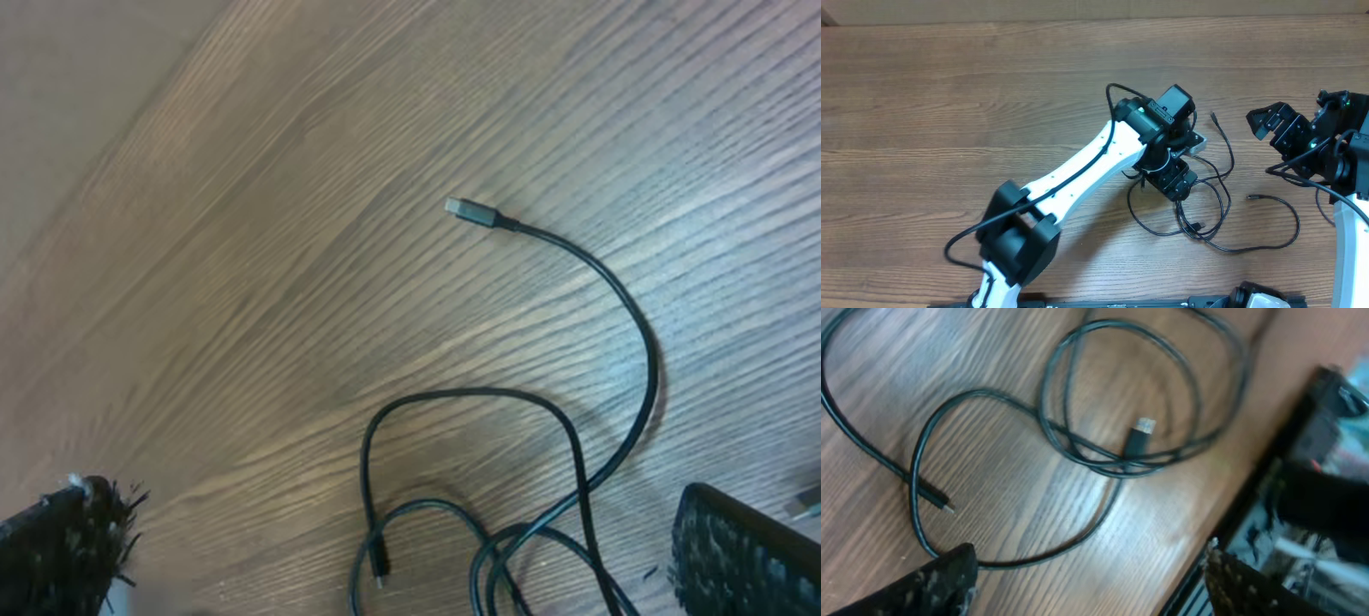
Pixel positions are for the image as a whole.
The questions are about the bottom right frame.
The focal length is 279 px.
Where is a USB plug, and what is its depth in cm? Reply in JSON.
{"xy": [1140, 437], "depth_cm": 24.0}
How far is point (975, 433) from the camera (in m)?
0.188
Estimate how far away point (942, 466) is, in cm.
18.4
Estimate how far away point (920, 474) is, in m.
0.180
